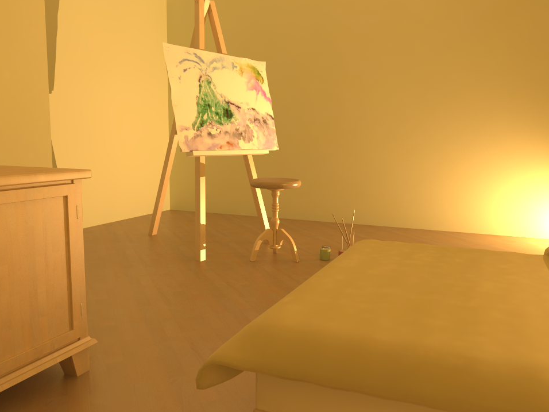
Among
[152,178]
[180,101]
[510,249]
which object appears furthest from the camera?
[152,178]

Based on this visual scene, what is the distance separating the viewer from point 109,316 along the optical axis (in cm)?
238

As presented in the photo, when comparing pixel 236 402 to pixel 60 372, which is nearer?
pixel 236 402

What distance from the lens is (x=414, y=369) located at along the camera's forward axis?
0.98 metres

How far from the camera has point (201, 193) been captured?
11.5 feet

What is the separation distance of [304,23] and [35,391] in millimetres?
4212

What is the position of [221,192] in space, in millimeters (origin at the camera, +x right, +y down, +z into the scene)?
(-580, -150, 5562)

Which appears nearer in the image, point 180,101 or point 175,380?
point 175,380

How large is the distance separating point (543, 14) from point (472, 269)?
11.4 feet

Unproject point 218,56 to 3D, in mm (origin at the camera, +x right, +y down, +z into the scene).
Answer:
(-408, -1093, 3719)

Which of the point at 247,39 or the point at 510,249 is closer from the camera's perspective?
the point at 510,249

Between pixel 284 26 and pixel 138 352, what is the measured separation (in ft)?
12.9

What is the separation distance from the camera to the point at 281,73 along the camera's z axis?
5.13 m

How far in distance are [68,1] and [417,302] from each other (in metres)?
4.16

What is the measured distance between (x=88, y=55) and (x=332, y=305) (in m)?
4.07

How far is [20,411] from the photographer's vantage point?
1.56 metres

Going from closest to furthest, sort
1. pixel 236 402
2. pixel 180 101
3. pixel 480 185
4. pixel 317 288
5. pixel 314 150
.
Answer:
pixel 317 288
pixel 236 402
pixel 180 101
pixel 480 185
pixel 314 150

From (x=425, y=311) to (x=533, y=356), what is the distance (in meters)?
0.28

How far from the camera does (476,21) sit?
4379mm

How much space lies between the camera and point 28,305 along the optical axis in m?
1.57

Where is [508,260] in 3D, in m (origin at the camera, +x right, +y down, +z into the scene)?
(0.81, 0.19, 1.76)

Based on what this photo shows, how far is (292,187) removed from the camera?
336 centimetres

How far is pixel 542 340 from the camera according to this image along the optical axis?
1.05 meters
